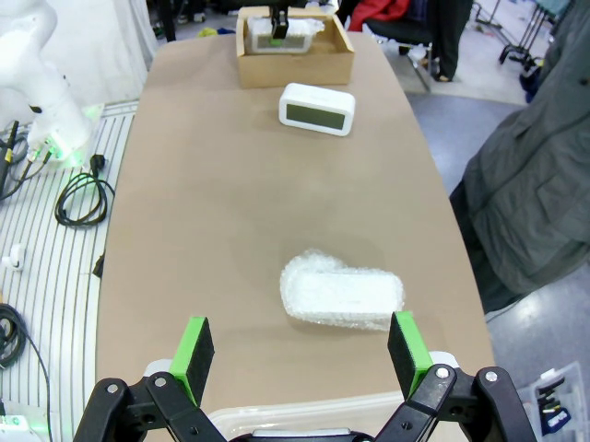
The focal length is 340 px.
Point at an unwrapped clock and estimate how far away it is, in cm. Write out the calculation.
Location: (316, 108)
Endpoints: (280, 101), (353, 116)
Size in pixels = sqrt((353 - 280)^2 + (116 - 101)^2) = 75 px
Physical size ≈ 13.5 cm
Distance = focal length * physical size / size in pixels = 340 * 13.5 / 75 = 61.2 cm
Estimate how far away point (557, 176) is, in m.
0.436
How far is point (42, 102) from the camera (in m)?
0.591
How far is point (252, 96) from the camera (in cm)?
67.0
